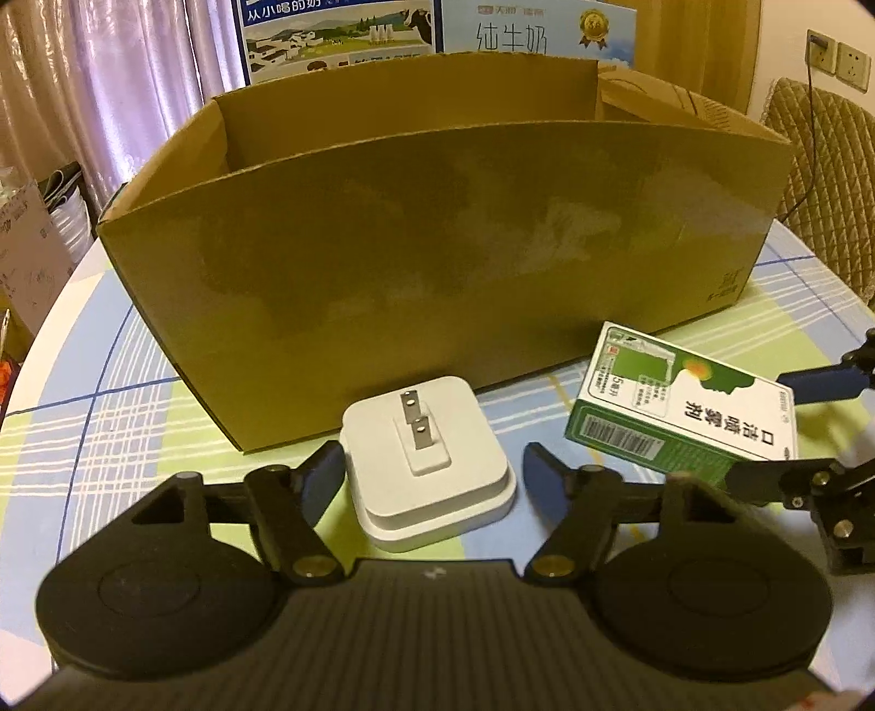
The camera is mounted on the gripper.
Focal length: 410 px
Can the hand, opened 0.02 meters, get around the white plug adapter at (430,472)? no
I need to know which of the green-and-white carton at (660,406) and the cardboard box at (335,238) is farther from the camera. green-and-white carton
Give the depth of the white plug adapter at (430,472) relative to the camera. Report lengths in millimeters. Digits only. 139
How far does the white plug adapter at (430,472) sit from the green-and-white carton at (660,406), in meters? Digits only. 0.100
